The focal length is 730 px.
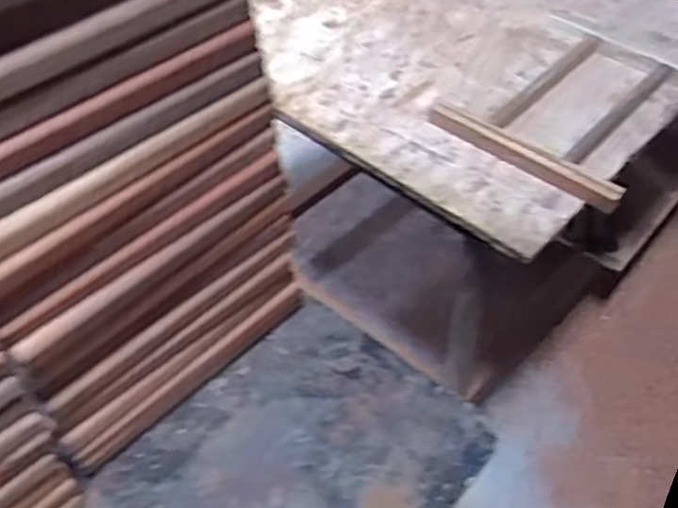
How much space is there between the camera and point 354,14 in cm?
144.1

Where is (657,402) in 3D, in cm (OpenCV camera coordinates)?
(75.1, 35.0, 171.3)

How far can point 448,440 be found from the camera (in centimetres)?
83.8

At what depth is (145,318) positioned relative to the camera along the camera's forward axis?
798mm

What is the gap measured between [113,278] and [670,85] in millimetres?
1010

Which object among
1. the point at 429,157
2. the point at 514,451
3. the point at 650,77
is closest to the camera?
the point at 429,157

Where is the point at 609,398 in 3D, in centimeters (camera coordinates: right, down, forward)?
(63.6, 34.0, 171.0)

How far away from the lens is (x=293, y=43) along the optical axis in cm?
135.8

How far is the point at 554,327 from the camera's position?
5.822ft

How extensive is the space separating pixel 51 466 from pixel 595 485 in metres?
1.241

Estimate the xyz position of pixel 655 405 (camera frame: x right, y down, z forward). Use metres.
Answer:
(0.744, 0.355, 1.708)

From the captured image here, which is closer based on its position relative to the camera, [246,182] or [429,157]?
[246,182]

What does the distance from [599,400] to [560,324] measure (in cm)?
20.0

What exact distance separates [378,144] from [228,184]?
0.448 metres

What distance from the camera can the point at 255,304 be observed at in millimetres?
890

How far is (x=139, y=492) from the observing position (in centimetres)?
80.1

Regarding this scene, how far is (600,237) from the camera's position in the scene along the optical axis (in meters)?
1.718

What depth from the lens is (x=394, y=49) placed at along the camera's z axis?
1.353 meters

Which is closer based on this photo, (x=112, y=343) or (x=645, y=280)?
(x=112, y=343)

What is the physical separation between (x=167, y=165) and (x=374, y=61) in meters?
0.703

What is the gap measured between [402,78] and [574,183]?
0.393 meters

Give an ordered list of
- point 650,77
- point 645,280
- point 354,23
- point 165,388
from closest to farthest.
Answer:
point 165,388 → point 650,77 → point 354,23 → point 645,280

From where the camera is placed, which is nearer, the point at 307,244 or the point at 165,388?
the point at 165,388
